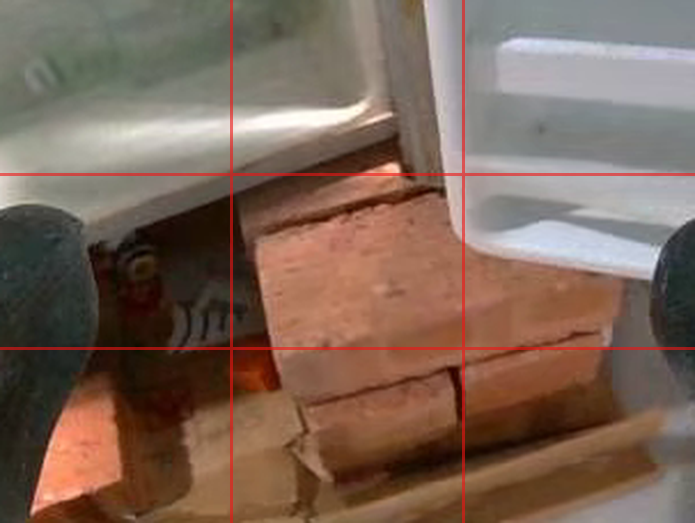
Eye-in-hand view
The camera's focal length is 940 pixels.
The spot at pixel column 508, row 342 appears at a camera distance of 23.1 inches.
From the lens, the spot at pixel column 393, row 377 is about 23.2 inches away.
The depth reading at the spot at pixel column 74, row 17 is 21.9 inches.
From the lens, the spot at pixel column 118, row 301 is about 31.7 inches away.
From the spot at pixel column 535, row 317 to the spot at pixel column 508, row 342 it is 1.1 inches.
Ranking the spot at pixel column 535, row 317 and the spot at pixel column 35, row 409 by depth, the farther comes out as the spot at pixel column 535, row 317.
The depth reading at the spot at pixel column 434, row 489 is 24.4 inches.
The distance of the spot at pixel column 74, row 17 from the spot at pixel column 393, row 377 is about 11.6 inches.
